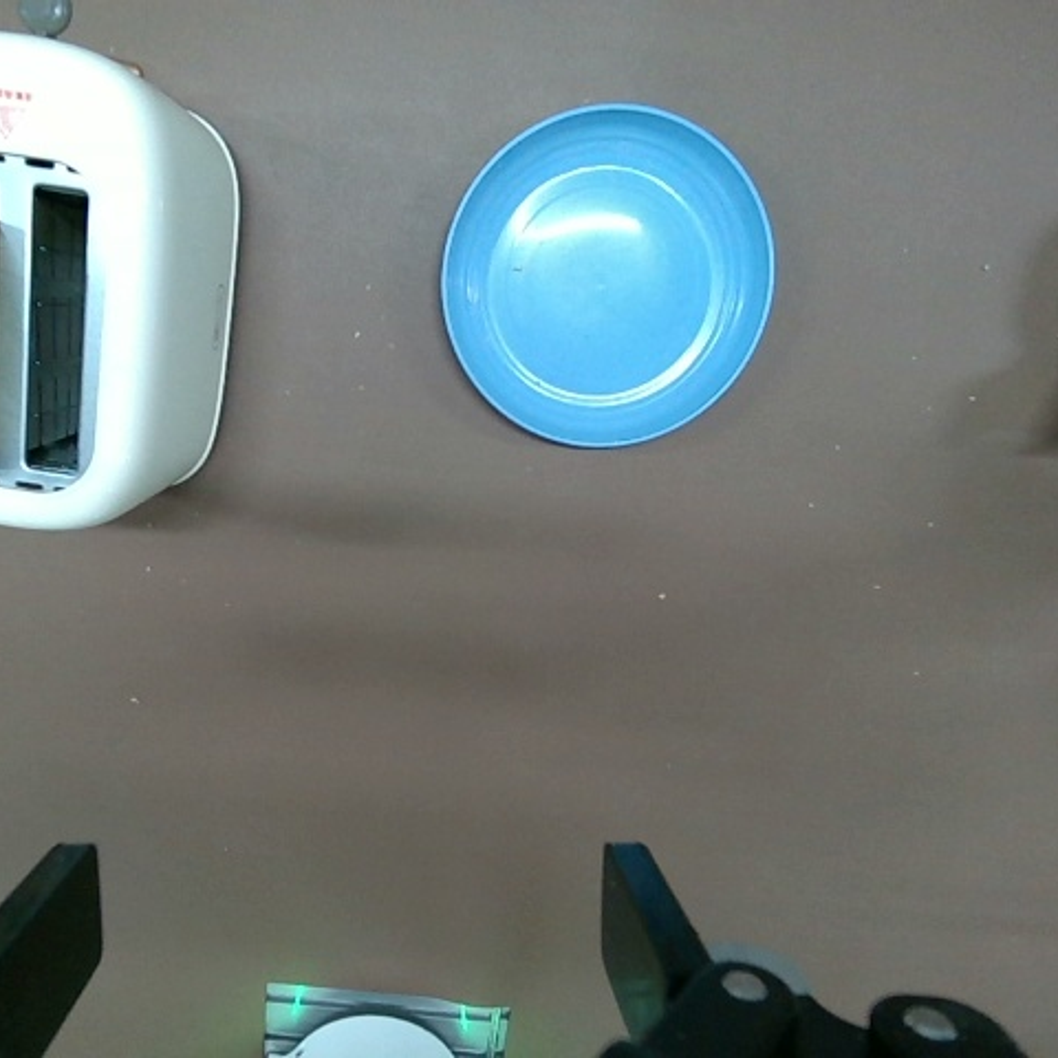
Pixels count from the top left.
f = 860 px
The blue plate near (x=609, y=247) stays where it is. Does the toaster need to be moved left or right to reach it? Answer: right
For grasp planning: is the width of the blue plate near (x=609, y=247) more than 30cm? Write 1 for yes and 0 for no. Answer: 0
